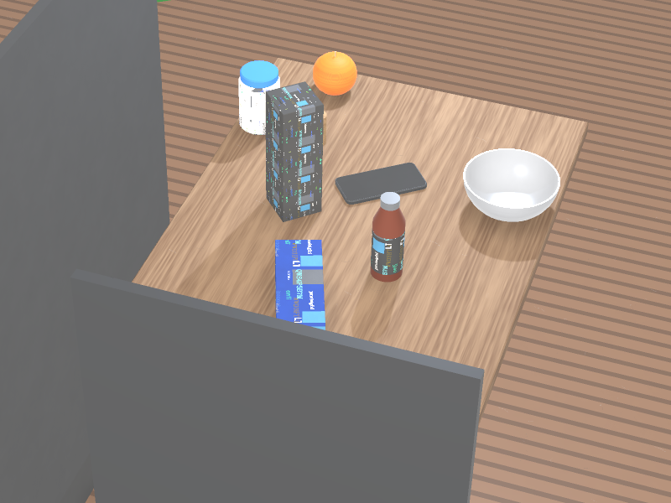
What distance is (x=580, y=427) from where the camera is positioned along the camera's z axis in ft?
11.444

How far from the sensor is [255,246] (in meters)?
2.629

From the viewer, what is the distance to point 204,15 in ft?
15.322

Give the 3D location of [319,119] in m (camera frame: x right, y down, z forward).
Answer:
(-0.024, -0.206, 2.575)

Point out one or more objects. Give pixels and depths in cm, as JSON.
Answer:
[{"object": "jar", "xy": [254, 94], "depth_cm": 279.2}, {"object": "box", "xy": [299, 282], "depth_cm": 245.5}]

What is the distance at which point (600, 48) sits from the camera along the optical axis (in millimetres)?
4586

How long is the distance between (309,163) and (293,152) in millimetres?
42

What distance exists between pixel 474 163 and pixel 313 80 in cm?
41.1

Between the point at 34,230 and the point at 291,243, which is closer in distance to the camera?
the point at 291,243

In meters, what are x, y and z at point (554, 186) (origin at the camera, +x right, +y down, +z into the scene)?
(0.358, -0.106, 2.694)

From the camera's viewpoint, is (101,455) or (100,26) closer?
(101,455)

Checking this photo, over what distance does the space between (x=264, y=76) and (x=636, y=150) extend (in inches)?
66.73

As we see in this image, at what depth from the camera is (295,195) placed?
2652 mm

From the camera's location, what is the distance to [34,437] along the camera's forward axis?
297.0cm

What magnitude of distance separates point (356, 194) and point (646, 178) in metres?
1.607

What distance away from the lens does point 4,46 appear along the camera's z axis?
252.5 centimetres

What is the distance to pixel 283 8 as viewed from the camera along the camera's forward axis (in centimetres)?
470.5

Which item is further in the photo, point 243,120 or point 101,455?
point 243,120
